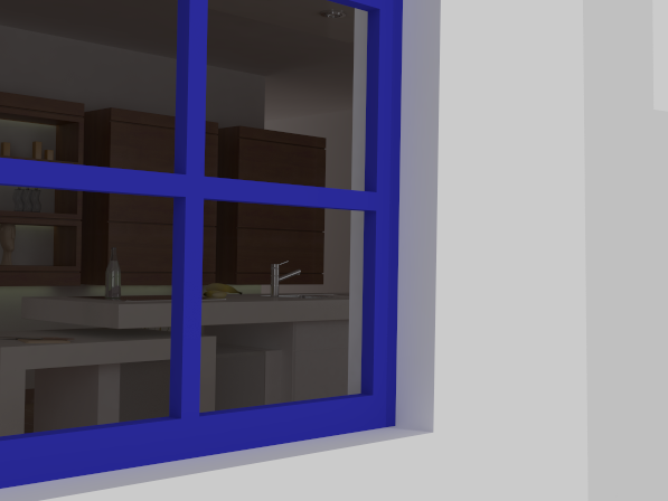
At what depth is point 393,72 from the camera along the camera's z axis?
1674 millimetres

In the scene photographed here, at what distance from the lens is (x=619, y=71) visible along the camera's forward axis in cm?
203

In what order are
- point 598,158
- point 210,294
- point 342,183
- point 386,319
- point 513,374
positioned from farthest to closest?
point 342,183
point 210,294
point 598,158
point 513,374
point 386,319

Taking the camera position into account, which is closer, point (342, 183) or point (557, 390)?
point (557, 390)

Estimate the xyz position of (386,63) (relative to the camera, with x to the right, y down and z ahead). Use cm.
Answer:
(9, -31, 166)

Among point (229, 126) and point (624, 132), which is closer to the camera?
point (624, 132)

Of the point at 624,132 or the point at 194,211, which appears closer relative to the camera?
the point at 194,211

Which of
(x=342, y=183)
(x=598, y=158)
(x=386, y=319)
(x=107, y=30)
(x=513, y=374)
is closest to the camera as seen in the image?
(x=386, y=319)

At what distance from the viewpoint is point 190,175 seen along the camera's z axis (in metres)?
1.38

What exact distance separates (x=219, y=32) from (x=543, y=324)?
17.0 feet

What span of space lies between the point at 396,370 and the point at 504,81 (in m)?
0.55

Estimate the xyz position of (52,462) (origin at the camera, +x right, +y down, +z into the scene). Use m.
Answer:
(-0.35, 0.26, 1.24)

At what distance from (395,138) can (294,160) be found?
6244mm

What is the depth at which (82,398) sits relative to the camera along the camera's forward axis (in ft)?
13.9

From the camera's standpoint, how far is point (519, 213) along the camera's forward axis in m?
1.79

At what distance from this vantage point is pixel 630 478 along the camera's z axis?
6.80 feet

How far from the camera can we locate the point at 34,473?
1226 millimetres

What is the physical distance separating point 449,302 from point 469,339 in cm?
9

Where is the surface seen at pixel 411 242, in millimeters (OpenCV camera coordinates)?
(130, -14, 1666)

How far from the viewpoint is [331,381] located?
4.96 meters

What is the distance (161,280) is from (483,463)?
18.1ft

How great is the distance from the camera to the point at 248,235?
7.57 metres

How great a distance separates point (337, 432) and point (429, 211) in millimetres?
389
